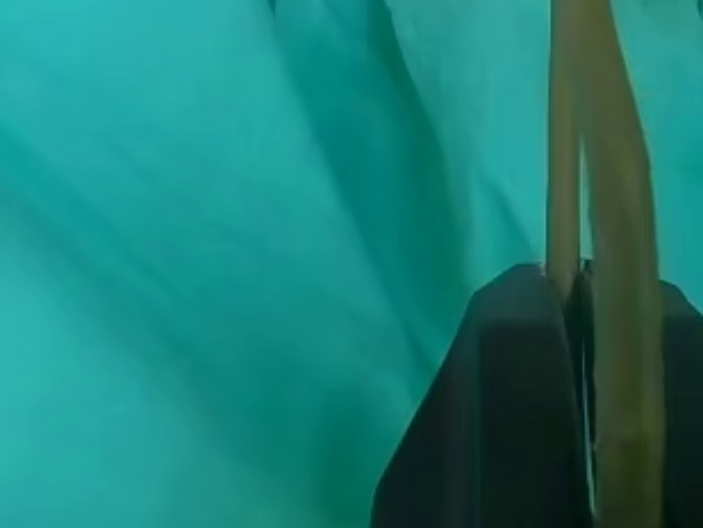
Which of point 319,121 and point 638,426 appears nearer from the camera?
point 638,426

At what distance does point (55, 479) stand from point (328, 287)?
60 millimetres

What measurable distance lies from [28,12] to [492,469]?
19.1cm

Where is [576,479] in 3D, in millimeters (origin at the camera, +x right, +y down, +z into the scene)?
(15, 15, 61)

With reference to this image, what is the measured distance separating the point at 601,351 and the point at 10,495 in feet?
0.43

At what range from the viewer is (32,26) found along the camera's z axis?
21.7 cm

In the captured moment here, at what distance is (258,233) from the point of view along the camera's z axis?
197 mm

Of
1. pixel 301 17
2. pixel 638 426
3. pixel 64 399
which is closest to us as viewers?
pixel 638 426

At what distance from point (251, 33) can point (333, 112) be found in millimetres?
27

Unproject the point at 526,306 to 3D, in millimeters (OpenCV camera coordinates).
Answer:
(15, 4, 75)

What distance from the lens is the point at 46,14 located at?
21.8cm

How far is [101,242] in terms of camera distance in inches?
7.69

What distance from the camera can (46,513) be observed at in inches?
6.61

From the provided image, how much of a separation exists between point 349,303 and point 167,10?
0.09 meters

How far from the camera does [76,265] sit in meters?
0.19

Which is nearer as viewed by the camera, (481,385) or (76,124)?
(481,385)

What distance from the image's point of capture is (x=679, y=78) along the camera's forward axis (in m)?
0.22

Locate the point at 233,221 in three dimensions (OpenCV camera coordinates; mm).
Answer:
(-25, -9, 198)

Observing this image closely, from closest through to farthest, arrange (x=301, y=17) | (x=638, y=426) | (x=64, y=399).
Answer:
(x=638, y=426) → (x=64, y=399) → (x=301, y=17)

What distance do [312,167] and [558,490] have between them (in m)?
0.15

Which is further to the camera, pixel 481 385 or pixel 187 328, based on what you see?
pixel 187 328

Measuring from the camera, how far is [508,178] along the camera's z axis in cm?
18.1

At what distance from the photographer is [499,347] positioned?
2.83 inches
